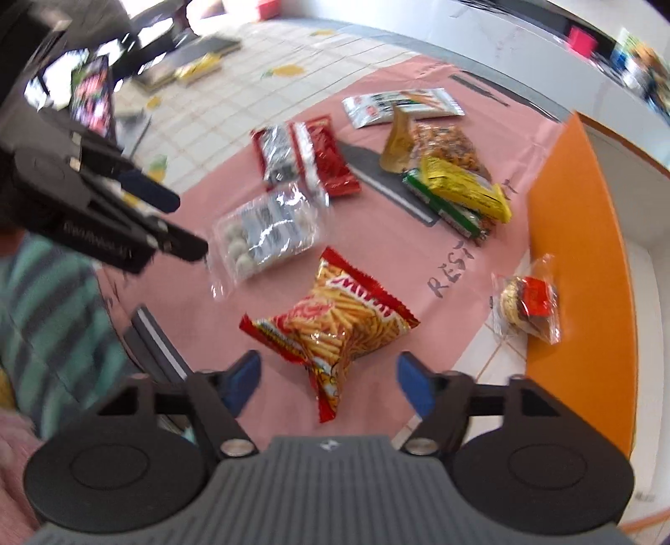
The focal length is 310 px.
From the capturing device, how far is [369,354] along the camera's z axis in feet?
0.704

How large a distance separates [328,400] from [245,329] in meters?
0.065

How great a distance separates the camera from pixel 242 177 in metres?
0.291

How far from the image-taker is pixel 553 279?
187mm

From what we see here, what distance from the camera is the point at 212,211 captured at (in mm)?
274

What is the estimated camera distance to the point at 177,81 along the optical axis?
0.415 metres

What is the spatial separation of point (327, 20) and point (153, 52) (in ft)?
4.714

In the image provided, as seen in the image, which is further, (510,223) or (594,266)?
(510,223)

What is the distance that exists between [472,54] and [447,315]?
1.635 metres

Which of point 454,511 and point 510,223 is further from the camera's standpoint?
point 510,223

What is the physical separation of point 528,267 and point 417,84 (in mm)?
287

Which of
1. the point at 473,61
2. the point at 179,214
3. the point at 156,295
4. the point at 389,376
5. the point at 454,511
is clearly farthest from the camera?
the point at 473,61

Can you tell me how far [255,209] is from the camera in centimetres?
24.4

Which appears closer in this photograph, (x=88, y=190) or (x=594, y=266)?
(x=88, y=190)

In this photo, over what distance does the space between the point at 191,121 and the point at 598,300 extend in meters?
0.462

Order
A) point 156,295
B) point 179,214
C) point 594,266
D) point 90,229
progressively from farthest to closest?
point 179,214 → point 156,295 → point 594,266 → point 90,229

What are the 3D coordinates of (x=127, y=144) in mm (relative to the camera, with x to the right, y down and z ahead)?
(-279, -187, 331)

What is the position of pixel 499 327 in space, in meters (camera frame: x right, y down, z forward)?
(0.131, 0.035, 0.218)

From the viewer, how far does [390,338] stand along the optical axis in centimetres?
20.0

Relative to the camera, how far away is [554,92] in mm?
1018

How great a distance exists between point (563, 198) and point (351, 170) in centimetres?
18.8

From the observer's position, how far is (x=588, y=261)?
0.149 metres

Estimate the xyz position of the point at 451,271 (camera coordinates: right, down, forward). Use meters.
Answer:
(0.096, -0.009, 0.239)
